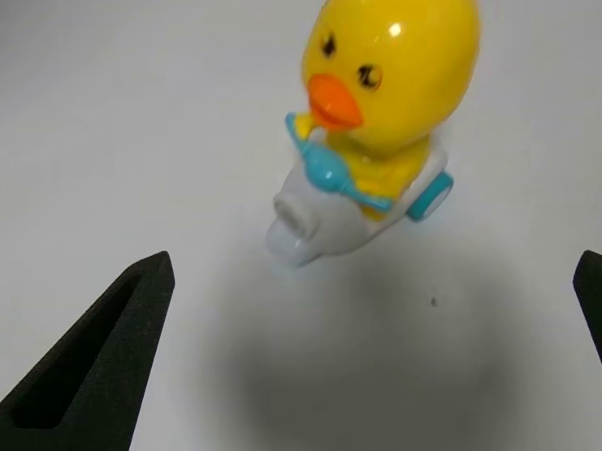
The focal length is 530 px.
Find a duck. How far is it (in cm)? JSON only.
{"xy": [389, 58], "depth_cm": 14.9}
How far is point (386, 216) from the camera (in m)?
0.23
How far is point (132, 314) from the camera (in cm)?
10.2
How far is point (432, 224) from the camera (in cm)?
26.5
